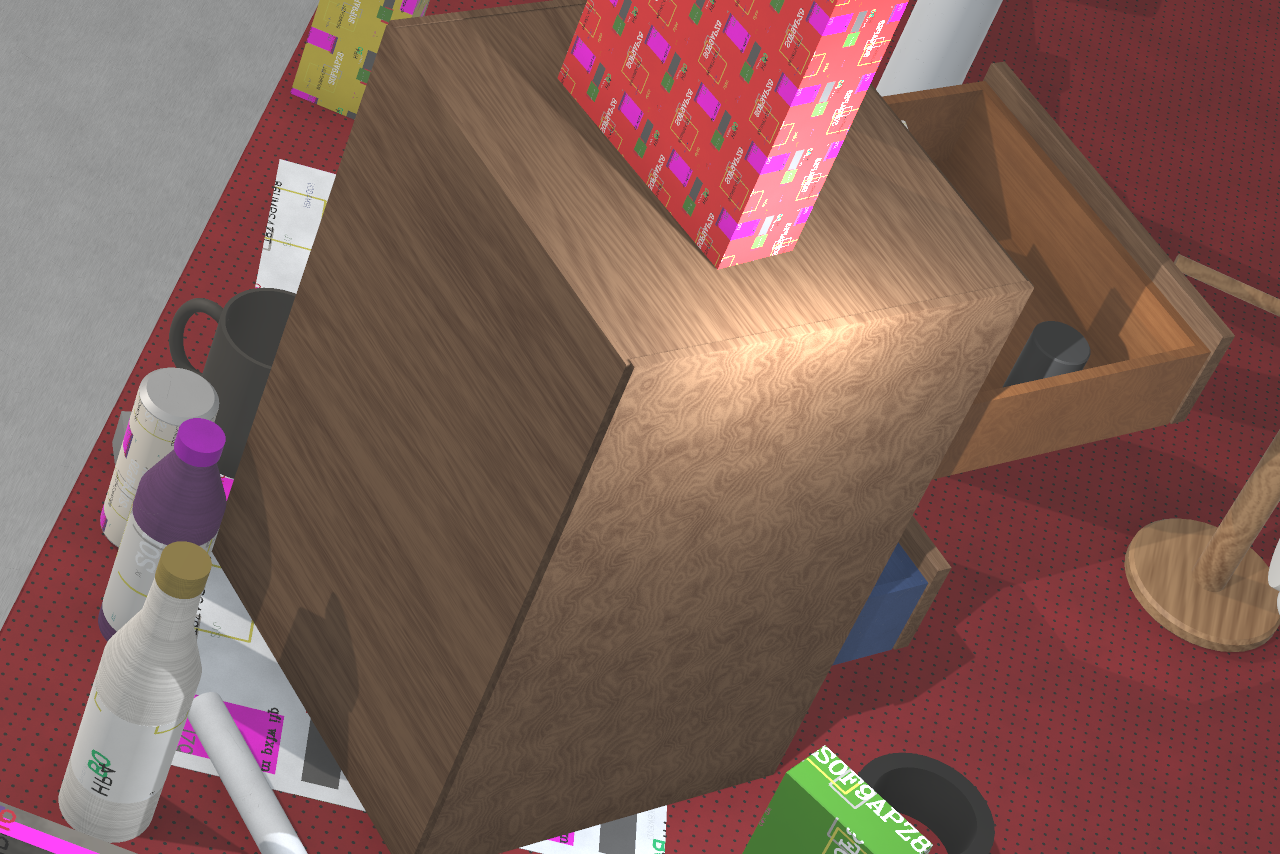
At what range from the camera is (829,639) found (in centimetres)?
222.0

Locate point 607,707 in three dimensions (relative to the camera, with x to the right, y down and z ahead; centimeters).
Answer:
(-2.0, 17.6, 213.1)

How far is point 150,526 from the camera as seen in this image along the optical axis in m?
2.145

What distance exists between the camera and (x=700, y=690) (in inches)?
85.78

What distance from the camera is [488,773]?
211.4cm

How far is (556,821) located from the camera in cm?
221.0

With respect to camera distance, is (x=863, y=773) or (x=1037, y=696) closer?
(x=863, y=773)

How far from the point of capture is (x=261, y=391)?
90.76 inches

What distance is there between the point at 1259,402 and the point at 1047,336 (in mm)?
644

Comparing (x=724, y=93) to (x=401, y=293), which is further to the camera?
(x=401, y=293)

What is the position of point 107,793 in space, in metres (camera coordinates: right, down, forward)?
(-0.325, 0.224, 2.078)

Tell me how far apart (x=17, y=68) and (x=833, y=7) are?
6.833ft

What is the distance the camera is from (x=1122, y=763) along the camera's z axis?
2.441 meters

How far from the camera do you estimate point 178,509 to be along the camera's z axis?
7.002 feet

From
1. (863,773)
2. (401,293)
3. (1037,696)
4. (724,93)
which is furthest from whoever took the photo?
(1037,696)

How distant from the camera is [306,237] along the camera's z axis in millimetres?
2563

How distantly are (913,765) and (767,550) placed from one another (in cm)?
28.8

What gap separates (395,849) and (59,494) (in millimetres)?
1229

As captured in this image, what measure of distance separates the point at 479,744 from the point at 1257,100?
131.1 centimetres

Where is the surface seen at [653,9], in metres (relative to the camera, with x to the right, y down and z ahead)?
(0.008, -0.237, 1.930)

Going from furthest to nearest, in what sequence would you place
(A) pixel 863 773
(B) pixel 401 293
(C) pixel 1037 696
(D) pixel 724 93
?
1. (C) pixel 1037 696
2. (A) pixel 863 773
3. (B) pixel 401 293
4. (D) pixel 724 93

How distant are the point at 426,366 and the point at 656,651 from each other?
9.29 inches

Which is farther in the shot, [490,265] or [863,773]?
[863,773]
